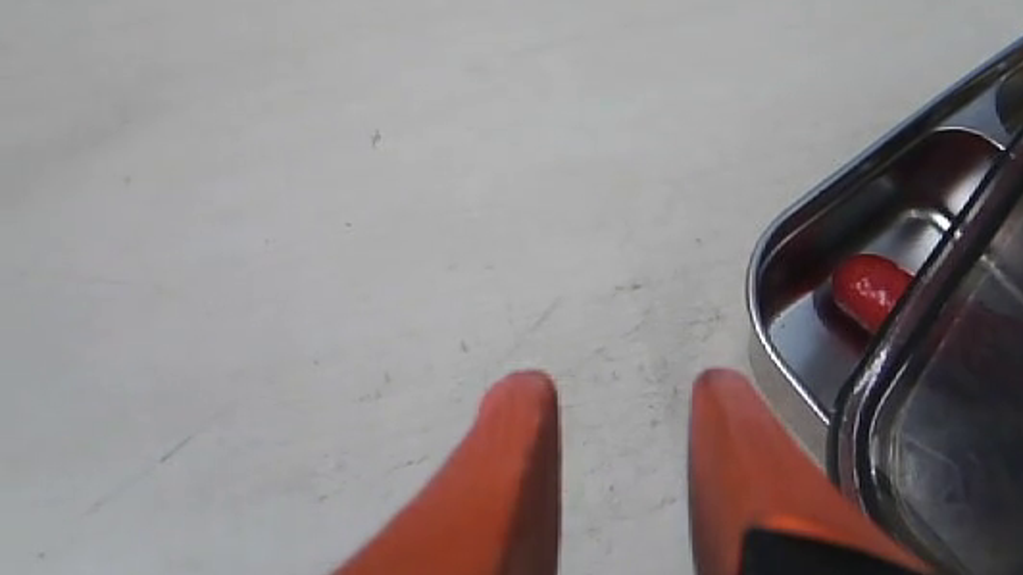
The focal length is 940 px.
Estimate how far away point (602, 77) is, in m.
0.411
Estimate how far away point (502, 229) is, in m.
0.374
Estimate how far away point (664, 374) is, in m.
0.350
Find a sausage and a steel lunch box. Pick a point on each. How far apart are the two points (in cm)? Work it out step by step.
Sausage: at (870, 289), depth ≈ 34.7 cm
Steel lunch box: at (964, 93), depth ≈ 35.0 cm
Offset across the image ≈ 8.0 cm
Depth offset = 35.0 - 34.7 = 0.3 cm
Straight-line distance = √(offset across the image² + depth offset²) = √(8.0² + 0.3²) = 8.0 cm
